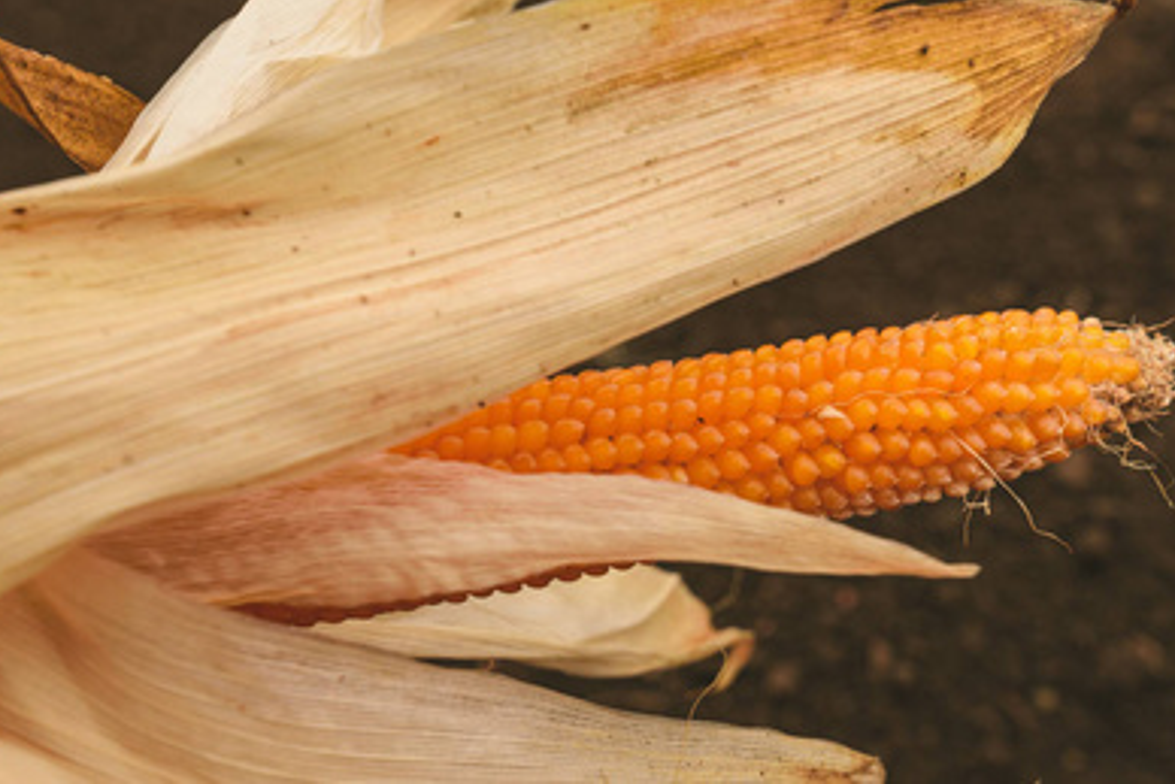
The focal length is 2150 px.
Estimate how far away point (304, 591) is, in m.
0.376
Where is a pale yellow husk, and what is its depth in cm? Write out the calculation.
Position in the image: (473, 534)
Endpoints: (92, 540), (970, 570)
Span in pixels = sqrt((970 - 92)**2 + (570 - 540)**2) = 879 px
Physical span ~ 15.1 cm
Depth = focal length * physical span / span in pixels = 2150 * 15.1 / 879 = 36.9 cm
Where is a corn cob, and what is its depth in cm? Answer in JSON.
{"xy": [837, 413], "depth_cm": 38.1}
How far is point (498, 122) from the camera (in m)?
0.360
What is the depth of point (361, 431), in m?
0.350
